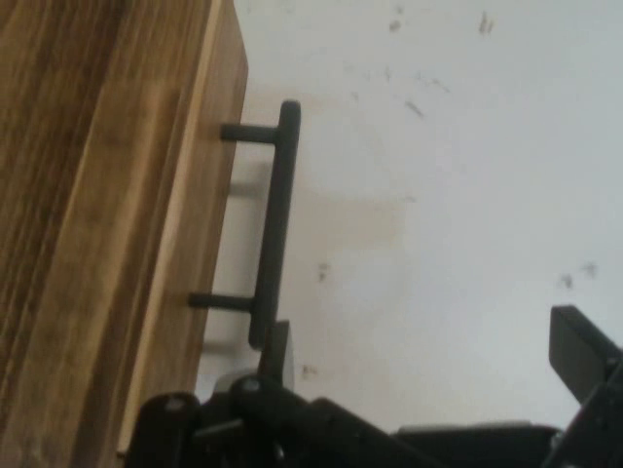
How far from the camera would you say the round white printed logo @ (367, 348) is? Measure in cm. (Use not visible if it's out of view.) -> not visible
